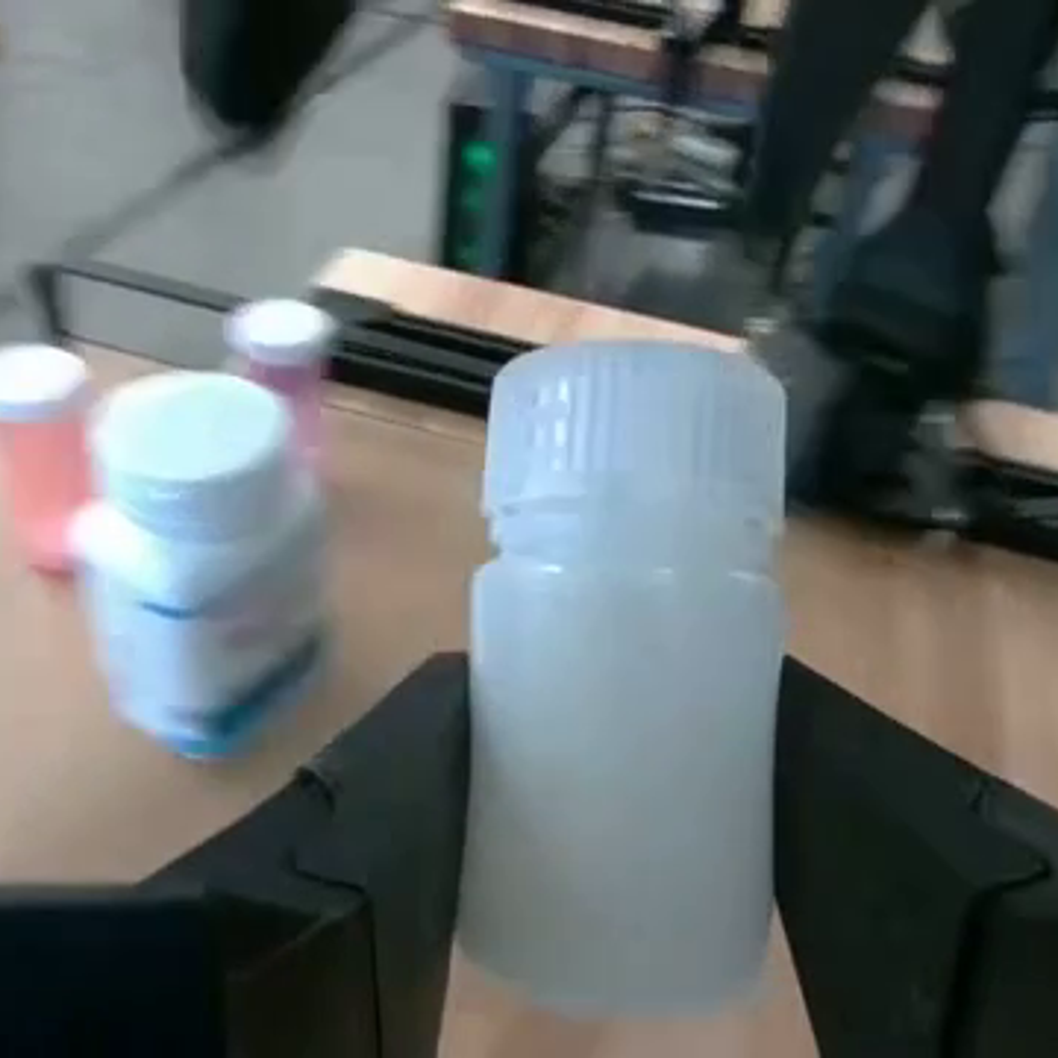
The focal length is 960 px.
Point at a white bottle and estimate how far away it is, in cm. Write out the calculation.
Location: (627, 592)
Edge pixels: (473, 673), (778, 686)
Apparent size = √((778 − 473)² + (686 − 673)²) = 305 px
Actual size ≈ 3.0 cm
Depth = focal length × actual size / apparent size = 960 × 3.0 / 305 = 9.4 cm
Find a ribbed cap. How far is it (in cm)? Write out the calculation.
Location: (627, 421)
Edge pixels: (490, 424), (783, 439)
Apparent size = √((783 − 490)² + (439 − 424)²) = 293 px
Actual size ≈ 3.1 cm
Depth = focal length × actual size / apparent size = 960 × 3.1 / 293 = 10.2 cm
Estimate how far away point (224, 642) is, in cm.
21.3
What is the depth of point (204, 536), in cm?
19.6
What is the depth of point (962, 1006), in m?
0.06
